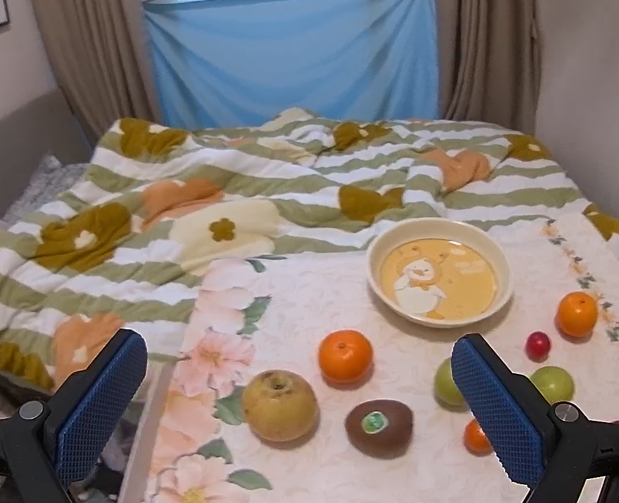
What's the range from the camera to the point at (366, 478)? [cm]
29

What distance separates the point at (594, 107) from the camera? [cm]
88

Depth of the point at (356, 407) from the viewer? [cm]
32

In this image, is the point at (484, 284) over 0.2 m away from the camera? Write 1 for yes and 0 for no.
1

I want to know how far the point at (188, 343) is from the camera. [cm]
43

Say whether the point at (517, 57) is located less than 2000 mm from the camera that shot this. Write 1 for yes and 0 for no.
1

